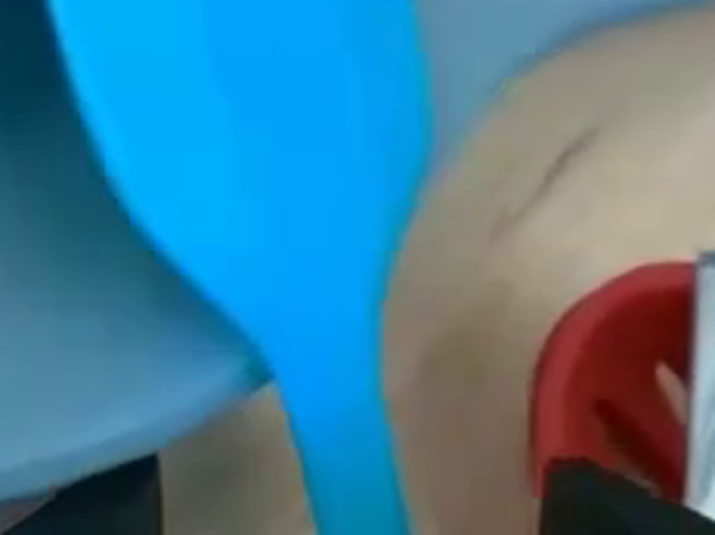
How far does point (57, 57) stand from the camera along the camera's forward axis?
0.08 m

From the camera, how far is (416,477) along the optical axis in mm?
127

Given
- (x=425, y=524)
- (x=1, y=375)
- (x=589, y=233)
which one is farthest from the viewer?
(x=589, y=233)

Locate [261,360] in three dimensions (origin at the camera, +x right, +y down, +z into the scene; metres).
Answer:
(-0.009, 0.009, 0.092)

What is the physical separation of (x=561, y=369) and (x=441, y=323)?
1.9 cm

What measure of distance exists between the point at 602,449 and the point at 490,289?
1.05 inches

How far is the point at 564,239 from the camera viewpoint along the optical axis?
0.15m

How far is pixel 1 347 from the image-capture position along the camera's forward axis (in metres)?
0.08

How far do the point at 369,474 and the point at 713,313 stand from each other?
0.05m

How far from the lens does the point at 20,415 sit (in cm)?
8.1

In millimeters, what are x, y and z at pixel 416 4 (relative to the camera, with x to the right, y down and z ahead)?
(6, -28, 110)

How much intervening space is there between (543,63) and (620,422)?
5.3 centimetres

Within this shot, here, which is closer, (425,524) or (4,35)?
(4,35)

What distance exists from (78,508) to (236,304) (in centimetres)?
2.3

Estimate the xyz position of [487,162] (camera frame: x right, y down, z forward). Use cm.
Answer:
(1.7, -1.4, 13.9)

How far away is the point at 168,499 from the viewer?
0.358 ft

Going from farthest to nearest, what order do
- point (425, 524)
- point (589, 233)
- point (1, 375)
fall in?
point (589, 233) > point (425, 524) > point (1, 375)

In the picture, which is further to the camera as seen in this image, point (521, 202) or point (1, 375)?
point (521, 202)

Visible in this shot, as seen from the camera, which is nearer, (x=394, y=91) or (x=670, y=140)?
(x=394, y=91)

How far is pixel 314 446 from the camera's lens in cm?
9.5

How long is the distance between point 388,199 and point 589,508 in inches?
1.35

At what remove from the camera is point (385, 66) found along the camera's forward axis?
0.318ft

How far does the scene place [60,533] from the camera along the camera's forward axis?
0.268 ft
